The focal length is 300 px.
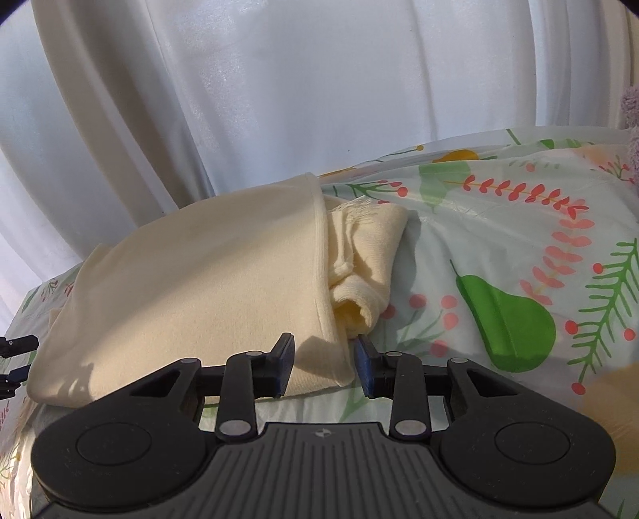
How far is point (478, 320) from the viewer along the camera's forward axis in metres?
0.173

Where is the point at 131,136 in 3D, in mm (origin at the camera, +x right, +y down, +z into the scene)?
(-279, -196, 332)

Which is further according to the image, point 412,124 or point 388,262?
point 412,124

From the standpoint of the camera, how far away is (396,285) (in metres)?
0.215

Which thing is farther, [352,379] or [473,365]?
[352,379]

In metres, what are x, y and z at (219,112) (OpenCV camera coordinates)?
(-0.139, -0.211, 0.338)

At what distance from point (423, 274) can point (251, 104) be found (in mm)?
306

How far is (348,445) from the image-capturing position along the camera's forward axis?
0.052 metres

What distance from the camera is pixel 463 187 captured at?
0.854 feet

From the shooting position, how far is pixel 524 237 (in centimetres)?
20.4

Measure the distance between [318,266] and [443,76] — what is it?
32.6 centimetres

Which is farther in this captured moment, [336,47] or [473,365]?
[336,47]

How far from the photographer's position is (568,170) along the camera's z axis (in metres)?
0.220

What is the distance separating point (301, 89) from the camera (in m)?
0.334

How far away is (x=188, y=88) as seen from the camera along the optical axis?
0.992ft

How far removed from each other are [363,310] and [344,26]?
0.334 m

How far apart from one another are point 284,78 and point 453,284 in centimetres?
31.6
